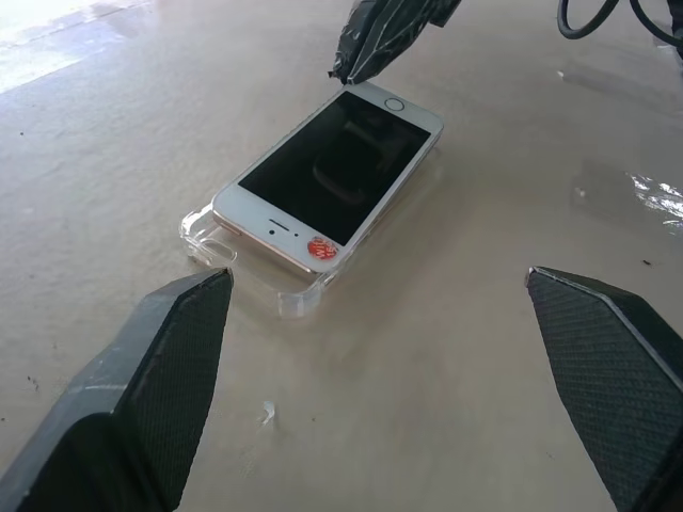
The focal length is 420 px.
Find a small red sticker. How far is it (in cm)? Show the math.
Location: (321, 250)
Endpoints: (308, 243), (335, 255)
Size in the image = sqrt((335 - 308)^2 + (255 - 243)^2) = 30 px
Real size: about 1.1 cm
Distance from the camera = focal length * real size / size in the image = 420 * 1.1 / 30 = 15.4 cm
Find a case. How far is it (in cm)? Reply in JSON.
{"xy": [269, 282], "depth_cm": 15.1}
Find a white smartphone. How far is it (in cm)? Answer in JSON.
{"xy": [310, 200], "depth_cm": 16.7}
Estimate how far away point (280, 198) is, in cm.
16.4
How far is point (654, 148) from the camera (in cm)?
25.1
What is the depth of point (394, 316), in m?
0.149
